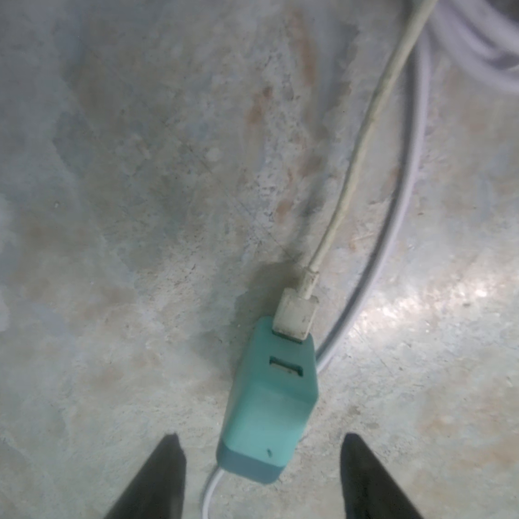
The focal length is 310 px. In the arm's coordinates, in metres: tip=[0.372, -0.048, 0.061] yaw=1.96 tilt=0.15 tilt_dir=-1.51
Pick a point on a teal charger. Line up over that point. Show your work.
Teal charger: at (270, 401)
Spot straight below the gripper: (265, 406)
Error right in the picture ≈ 0.002 m
Error up in the picture ≈ 0.002 m
Picture right, in the arm's axes = (cos(yaw), sin(yaw)) = (cos(1.96), sin(1.96)) = (-0.379, 0.925)
Picture up, in the arm's axes = (-sin(yaw), cos(yaw)) = (-0.925, -0.379)
Move = error right * picture right + error up * picture up = 0.002 * (-0.379, 0.925) + 0.002 * (-0.925, -0.379) = (-0.003, 0.001) m
Goal = tip + move = (0.372, -0.048) + (-0.003, 0.001) = (0.369, -0.047) m
Length of the move = sqrt((-0.003)^2 + 0.001^2) = 0.003 m
Lined up before the move (within 0.02 m)? 0.003 < 0.02, so yes
